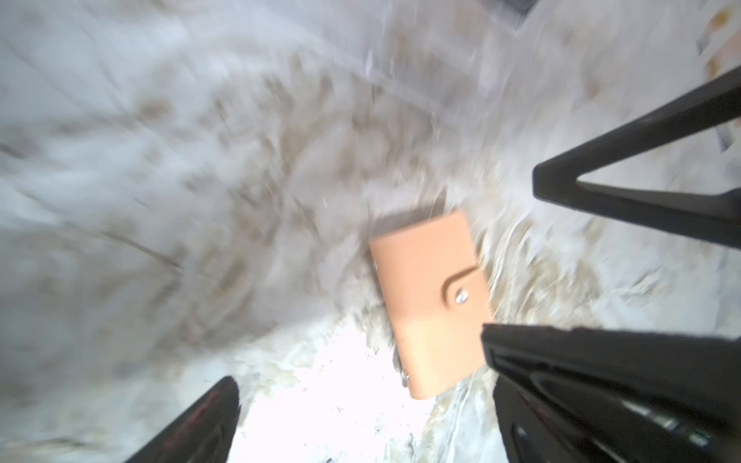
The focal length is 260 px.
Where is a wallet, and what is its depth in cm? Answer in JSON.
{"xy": [430, 275], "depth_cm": 16.9}
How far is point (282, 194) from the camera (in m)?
0.167
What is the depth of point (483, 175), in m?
0.222
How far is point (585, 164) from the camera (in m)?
0.096
